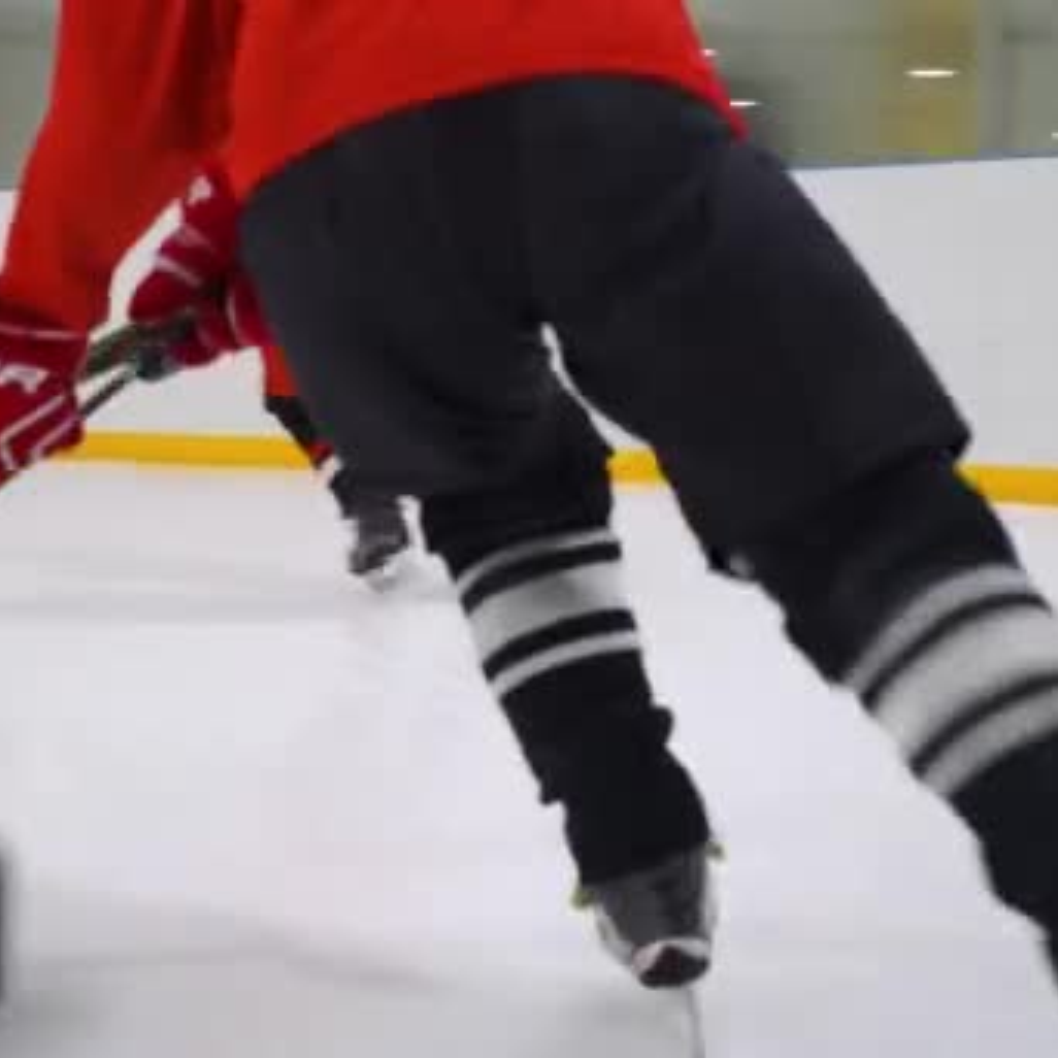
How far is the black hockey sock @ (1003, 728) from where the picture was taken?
6.7 feet

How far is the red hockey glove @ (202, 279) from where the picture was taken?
9.9 feet

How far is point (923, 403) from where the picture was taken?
6.8 feet

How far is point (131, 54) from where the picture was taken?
8.0 feet

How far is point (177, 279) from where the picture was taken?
10.0 feet

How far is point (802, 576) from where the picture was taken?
7.0 feet

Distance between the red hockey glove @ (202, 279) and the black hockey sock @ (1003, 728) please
4.1 feet

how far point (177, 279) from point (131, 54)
2.1 feet

